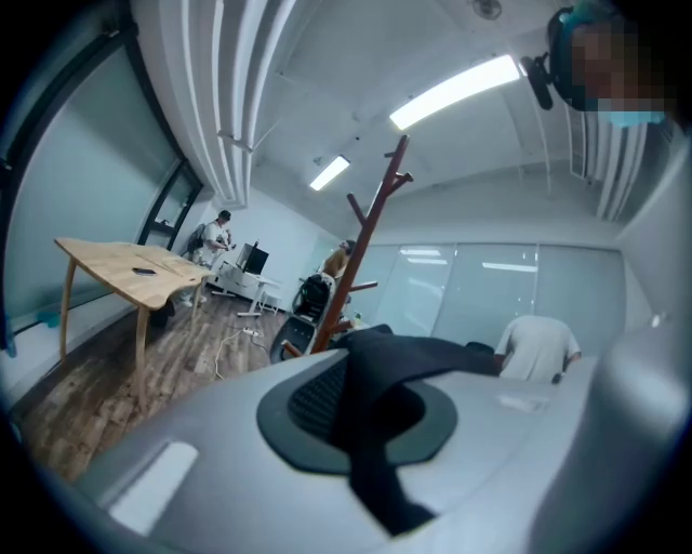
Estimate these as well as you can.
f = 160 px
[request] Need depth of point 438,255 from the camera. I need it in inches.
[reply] 97.6 inches
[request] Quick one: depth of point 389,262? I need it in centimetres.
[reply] 328.6 centimetres
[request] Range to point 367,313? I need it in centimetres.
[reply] 315.8 centimetres
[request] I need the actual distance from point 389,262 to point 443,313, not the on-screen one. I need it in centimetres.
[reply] 154.0 centimetres
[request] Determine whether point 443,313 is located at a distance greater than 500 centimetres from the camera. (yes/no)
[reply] No
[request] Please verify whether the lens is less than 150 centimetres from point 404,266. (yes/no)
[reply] No
